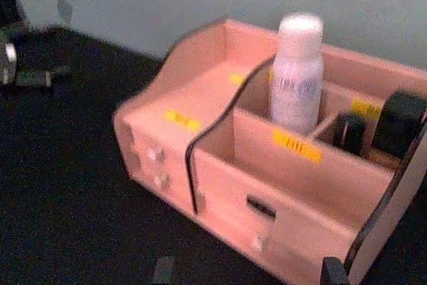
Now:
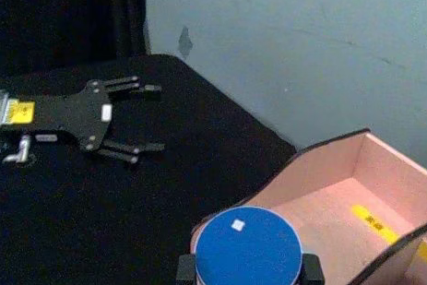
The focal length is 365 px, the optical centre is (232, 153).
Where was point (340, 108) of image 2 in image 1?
[210, 20]
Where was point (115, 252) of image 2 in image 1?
[55, 170]
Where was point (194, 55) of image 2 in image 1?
[75, 15]
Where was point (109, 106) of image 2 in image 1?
[11, 46]
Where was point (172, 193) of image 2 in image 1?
[91, 121]
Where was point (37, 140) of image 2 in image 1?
out of view
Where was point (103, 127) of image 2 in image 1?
[13, 62]
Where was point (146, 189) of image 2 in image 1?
[66, 125]
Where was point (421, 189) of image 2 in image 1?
[269, 46]
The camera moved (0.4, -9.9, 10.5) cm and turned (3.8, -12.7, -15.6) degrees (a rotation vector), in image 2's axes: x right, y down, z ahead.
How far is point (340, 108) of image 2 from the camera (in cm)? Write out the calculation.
Match in image 1: (210, 20)
Lens distortion: small
With the camera's turn undone = (210, 20) rotated by (-3.8, 12.7, 15.6) degrees = (324, 54)
Disparity in y = 54 - 108 = -54 px
Pixels from centre = 54 - 153 = -99 px
Depth = (focal length × move down - pixels from centre × move ahead) / disparity = (365 × (-9.9) - (-99) × 10.5) / (-54) = (-3613.5 - (-1039.5)) / (-54) = -2574 / (-54) = 47.7 cm
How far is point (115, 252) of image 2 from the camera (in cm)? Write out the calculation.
Match in image 1: (55, 170)
Lens distortion: small
With the camera's turn undone = (55, 170) rotated by (-3.8, 12.7, 15.6) degrees = (144, 158)
Disparity in y = 158 - 252 = -94 px
Pixels from centre = 158 - 153 = 5 px
Depth = (focal length × move down - pixels from centre × move ahead) / disparity = (365 × (-9.9) - 5 × 10.5) / (-94) = (-3613.5 - 52.5) / (-94) = -3666 / (-94) = 39.0 cm
